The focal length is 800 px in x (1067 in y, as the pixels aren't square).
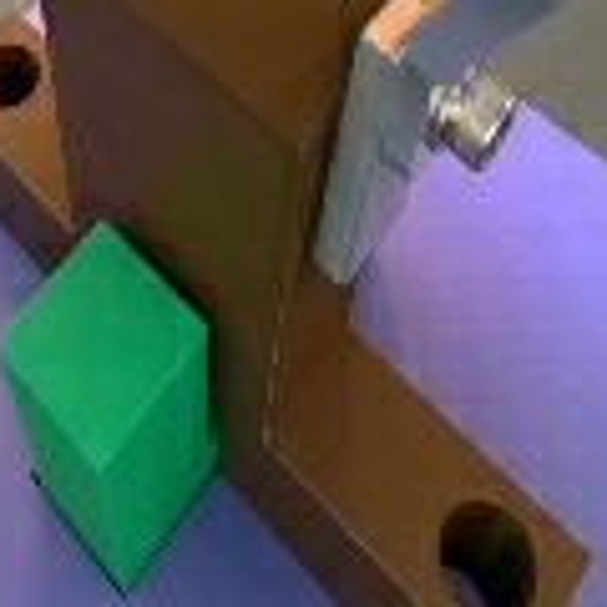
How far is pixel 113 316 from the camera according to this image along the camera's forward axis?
154 mm

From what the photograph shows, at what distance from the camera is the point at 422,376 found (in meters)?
0.217

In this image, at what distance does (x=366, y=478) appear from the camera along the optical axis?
0.183 meters

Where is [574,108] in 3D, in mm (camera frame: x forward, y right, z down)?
(336, 106, -59)

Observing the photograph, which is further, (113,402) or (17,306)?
(17,306)

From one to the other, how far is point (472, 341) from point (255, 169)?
0.109 metres

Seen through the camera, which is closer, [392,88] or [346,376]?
[392,88]

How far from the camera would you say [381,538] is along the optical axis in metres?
0.178

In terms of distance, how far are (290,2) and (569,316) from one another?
12.6 cm

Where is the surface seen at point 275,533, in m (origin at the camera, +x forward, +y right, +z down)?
(0.194, -0.007, 0.041)

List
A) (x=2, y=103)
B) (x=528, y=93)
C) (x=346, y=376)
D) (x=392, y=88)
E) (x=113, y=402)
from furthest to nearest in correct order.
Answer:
(x=528, y=93), (x=2, y=103), (x=346, y=376), (x=113, y=402), (x=392, y=88)

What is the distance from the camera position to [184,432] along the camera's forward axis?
0.171 meters

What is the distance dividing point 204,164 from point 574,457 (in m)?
0.120

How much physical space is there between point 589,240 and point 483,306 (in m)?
0.037

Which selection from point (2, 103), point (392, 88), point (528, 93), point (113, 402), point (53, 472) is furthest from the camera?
point (528, 93)

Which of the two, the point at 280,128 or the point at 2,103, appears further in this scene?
the point at 2,103

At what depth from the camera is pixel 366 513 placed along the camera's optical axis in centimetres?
18.0

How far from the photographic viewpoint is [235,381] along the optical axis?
17.6 cm

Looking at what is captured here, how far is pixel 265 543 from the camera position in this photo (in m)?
0.194

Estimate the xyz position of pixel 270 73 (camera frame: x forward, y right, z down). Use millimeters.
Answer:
(128, -5, -28)

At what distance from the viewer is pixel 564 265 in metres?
0.236

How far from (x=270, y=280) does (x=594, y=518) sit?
0.346 feet
